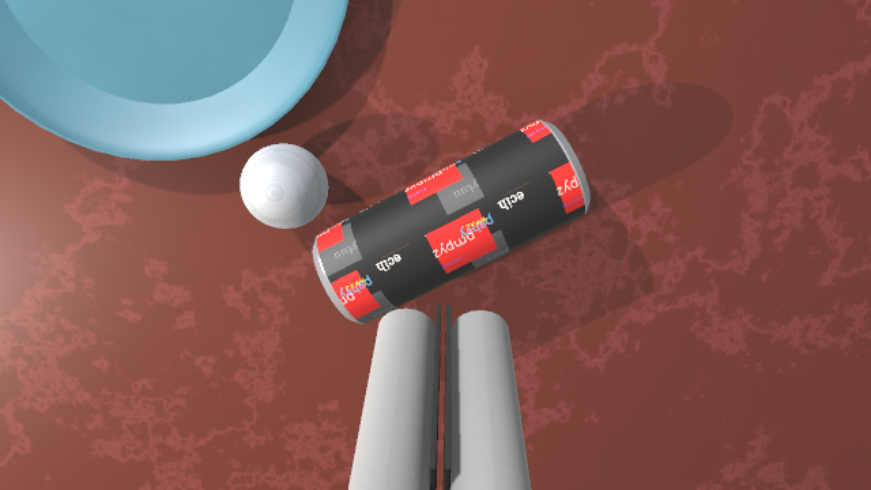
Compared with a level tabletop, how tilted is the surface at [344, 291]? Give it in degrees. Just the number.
1

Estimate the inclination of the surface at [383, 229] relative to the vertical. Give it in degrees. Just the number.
49

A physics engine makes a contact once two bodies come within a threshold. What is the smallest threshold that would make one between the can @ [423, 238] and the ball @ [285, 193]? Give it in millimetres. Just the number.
8

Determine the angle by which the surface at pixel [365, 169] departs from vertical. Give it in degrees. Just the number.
90

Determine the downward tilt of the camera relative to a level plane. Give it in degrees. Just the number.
75

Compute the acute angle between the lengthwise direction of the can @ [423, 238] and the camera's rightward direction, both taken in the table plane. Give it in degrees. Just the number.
27

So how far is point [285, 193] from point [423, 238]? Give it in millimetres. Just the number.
68

